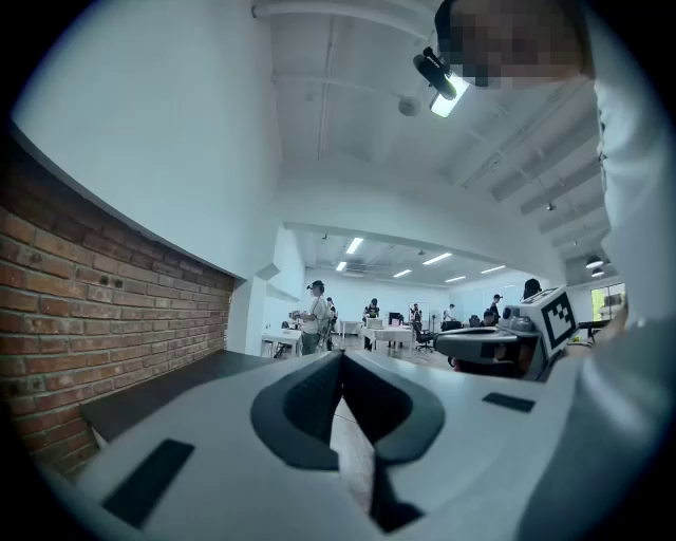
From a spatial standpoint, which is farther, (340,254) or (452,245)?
(340,254)

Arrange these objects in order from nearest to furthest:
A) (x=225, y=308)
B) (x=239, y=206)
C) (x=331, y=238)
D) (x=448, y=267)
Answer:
(x=239, y=206) < (x=225, y=308) < (x=331, y=238) < (x=448, y=267)

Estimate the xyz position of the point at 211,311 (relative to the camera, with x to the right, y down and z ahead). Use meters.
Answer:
(-0.972, 0.297, 1.016)

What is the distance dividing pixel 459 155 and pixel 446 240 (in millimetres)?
1296

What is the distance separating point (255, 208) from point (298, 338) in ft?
5.887

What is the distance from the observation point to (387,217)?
1894 millimetres

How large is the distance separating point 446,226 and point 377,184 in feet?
3.886

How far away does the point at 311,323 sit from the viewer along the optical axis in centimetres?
220.4

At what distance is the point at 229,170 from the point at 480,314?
21.827 feet

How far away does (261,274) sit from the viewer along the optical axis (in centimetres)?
150.8

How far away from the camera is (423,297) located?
16.939 feet

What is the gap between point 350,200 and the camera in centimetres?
185.2

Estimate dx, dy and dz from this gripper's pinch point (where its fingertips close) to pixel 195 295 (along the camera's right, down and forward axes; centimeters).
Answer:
(-93.8, 9.5, 71.9)

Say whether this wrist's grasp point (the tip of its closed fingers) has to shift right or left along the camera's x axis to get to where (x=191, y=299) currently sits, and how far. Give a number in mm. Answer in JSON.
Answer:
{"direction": "left", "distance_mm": 934}

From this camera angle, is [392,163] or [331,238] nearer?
[392,163]

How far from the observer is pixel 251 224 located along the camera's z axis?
1297 millimetres

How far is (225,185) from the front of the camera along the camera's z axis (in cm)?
79.1

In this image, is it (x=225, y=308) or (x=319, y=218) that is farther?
(x=319, y=218)

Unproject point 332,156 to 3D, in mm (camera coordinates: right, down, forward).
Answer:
(-87, -1622, 1938)

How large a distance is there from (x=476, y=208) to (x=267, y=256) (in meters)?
3.480

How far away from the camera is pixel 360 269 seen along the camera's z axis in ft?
16.872

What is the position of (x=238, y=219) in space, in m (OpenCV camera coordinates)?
(-0.748, -0.400, 1.042)

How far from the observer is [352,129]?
5.064 feet

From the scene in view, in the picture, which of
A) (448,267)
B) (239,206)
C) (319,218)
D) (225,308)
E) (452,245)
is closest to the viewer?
(239,206)

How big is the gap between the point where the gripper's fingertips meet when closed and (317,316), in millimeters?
2155

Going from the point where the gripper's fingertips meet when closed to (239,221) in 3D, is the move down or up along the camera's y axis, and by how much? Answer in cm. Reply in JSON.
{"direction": "up", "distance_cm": 44.2}

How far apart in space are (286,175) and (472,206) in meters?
3.112
